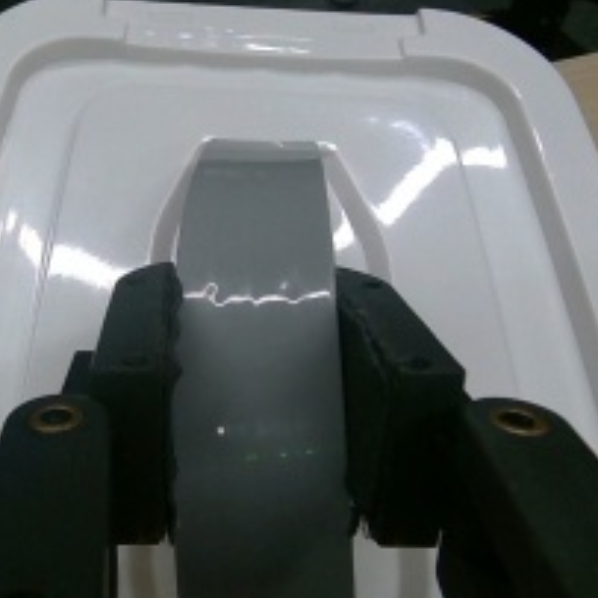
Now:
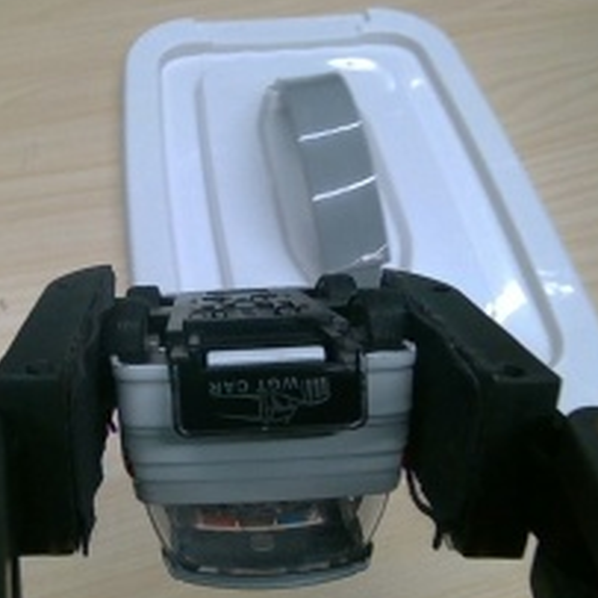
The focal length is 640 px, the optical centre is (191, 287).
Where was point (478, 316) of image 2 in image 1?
on the gripper
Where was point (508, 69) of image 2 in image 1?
hidden
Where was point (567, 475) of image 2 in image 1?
on the gripper
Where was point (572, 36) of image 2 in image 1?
hidden
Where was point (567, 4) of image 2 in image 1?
hidden
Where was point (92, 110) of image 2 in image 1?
out of view
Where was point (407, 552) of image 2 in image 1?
out of view
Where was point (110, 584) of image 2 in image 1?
out of view
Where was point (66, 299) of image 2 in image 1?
on the gripper
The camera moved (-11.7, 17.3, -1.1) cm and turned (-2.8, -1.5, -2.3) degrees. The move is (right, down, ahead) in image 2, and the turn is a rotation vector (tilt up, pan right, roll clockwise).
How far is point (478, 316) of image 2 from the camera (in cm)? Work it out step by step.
Same point in image 1: it moves with the camera, so can't triangulate
Depth ≈ 8.6 cm
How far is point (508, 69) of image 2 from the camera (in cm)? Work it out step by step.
Same point in image 1: hidden, so can't triangulate
Depth ≈ 33.0 cm
